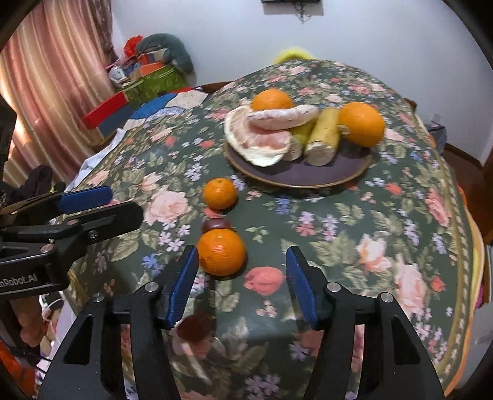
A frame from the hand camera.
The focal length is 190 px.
the tangerine seen at (x=219, y=195) - width ... 0.033m
closer to viewer the big orange seen at (x=221, y=249) vs the dark round plate ... the big orange
Euclidean distance the tangerine seen at (x=219, y=195) to the big orange seen at (x=221, y=249) ... 0.065m
